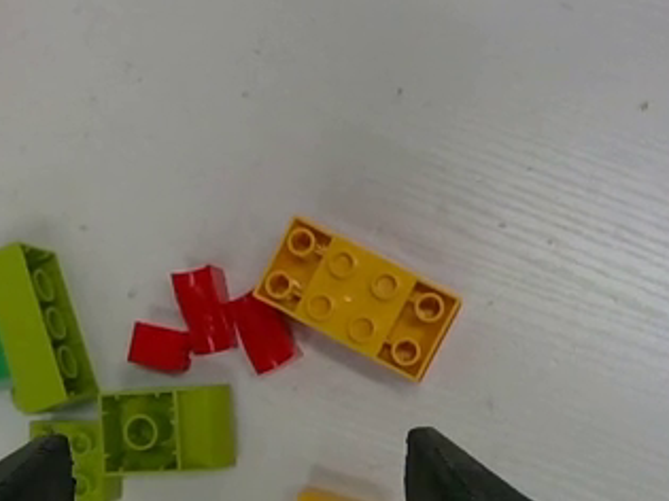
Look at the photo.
Straight-line distance, the yellow plate at (x=362, y=298) to the lime brick at (x=153, y=434): 3.7in.
Straight-line distance, the surface at (x=466, y=285) to the surface at (x=315, y=96): 3.7in.
Straight-line distance, the surface at (x=542, y=461) to the surface at (x=266, y=166): 6.0in.
Straight-line distance, the surface at (x=510, y=361) to the surface at (x=323, y=162): 4.0in.
The z-distance from the camera to the lime brick at (x=153, y=434) is 11.8in.
When the yellow plate at (x=362, y=298) and the surface at (x=266, y=166) are compared by camera distance, the farther is the surface at (x=266, y=166).
The distance between the lens and the surface at (x=510, y=361) is 12.1in.
